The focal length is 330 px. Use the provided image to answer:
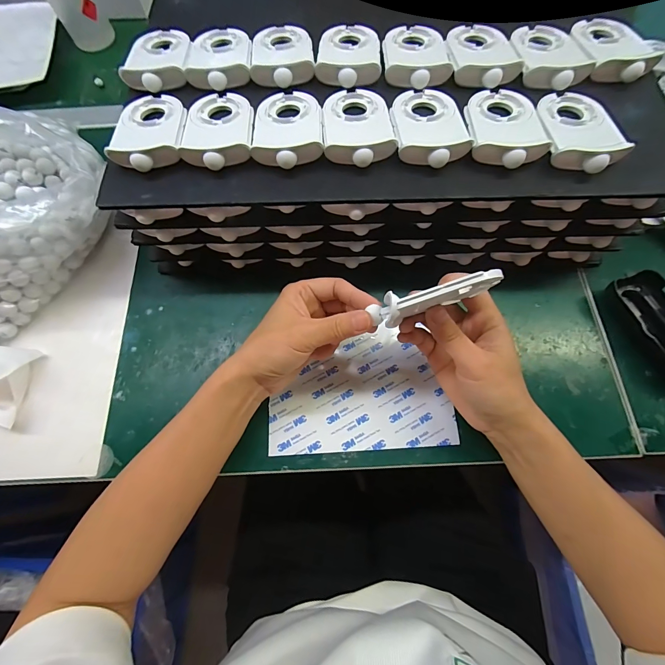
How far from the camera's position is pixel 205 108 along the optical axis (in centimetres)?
29.7

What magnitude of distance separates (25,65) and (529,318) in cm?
75.3

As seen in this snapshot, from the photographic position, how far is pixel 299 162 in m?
0.273

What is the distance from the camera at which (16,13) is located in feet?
1.732

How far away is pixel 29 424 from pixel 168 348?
14.4cm

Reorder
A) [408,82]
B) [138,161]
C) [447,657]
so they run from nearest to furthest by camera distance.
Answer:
[447,657] < [138,161] < [408,82]

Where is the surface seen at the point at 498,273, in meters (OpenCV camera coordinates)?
(0.111, -0.039, 0.220)

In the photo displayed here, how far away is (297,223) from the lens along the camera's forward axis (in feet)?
0.977

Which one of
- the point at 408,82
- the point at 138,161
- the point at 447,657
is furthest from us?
the point at 408,82

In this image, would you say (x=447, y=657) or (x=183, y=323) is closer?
(x=447, y=657)

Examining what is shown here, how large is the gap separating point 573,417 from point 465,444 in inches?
4.19

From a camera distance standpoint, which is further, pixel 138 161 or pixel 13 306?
pixel 13 306

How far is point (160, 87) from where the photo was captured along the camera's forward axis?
1.012 ft

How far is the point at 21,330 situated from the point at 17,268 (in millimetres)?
75

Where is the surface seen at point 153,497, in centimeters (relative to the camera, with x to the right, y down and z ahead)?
(-13.3, 12.3, 24.6)

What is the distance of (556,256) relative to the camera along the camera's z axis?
359 mm

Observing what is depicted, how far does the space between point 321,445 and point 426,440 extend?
3.78 inches

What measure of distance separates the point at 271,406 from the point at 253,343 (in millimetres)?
84

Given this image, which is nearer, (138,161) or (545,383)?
(138,161)

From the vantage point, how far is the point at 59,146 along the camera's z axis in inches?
12.04

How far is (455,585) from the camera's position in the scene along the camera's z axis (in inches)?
15.57

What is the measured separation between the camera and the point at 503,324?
0.259 metres

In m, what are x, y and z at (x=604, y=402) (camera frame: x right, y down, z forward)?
(0.256, 0.066, 0.312)
